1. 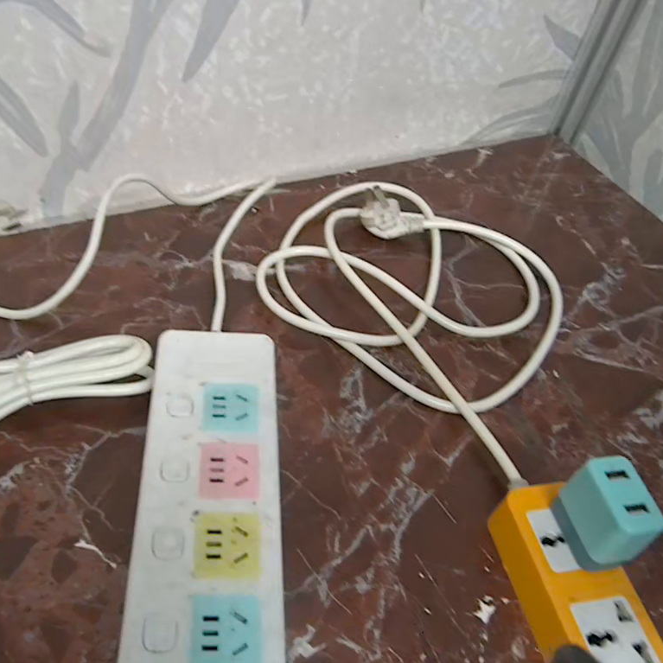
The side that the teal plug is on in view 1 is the right.
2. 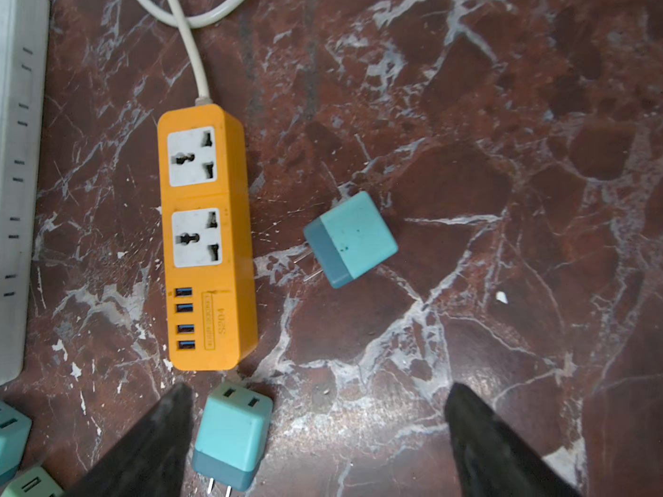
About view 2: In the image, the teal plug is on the left.
